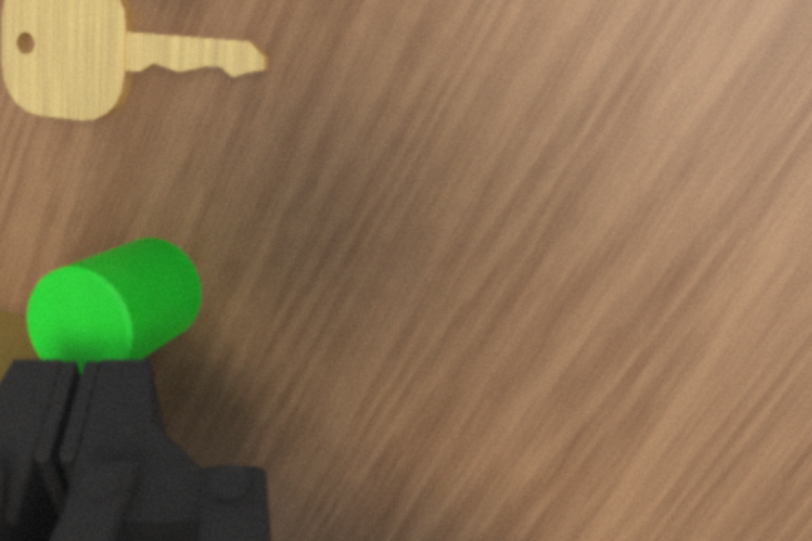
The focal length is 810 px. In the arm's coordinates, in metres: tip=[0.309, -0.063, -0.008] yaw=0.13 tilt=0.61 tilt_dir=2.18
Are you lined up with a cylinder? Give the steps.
Cylinder: pixel (114, 304)
Where the gripper would land if lowered straight down: (201, 329)
Offset right in the picture ≈ -0.002 m
Offset up in the picture ≈ 0.012 m
Picture right, in the arm's axes = (cos(yaw), sin(yaw)) = (cos(0.13), sin(0.13)) = (0.992, 0.130)
Picture up, in the arm's axes = (-sin(yaw), cos(yaw)) = (-0.130, 0.992)
Move = offset right × picture right + offset up × picture up = -0.002 × (0.992, 0.130) + 0.012 × (-0.130, 0.992) = (-0.004, 0.012) m
Goal = tip + move = (0.309, -0.063) + (-0.004, 0.012) = (0.305, -0.051) m
Distance to move = √((-0.004)² + 0.012²) = 0.013 m
Lined up (within 0.02 m)? 0.013 < 0.02, so yes
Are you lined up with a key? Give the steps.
Key: pixel (94, 46)
Where the gripper would land if lowered straight down: (201, 329)
Offset right in the picture ≈ -0.018 m
Offset up in the picture ≈ 0.053 m
Picture right, in the arm's axes = (cos(yaw), sin(yaw)) = (cos(0.13), sin(0.13)) = (0.992, 0.130)
Picture up, in the arm's axes = (-sin(yaw), cos(yaw)) = (-0.130, 0.992)
Move = offset right × picture right + offset up × picture up = -0.018 × (0.992, 0.130) + 0.053 × (-0.130, 0.992) = (-0.025, 0.050) m
Goal = tip + move = (0.309, -0.063) + (-0.025, 0.050) = (0.284, -0.013) m
Distance to move = √((-0.025)² + 0.050²) = 0.056 m
Lined up (within 0.02 m)? 0.056 ≥ 0.02, so no
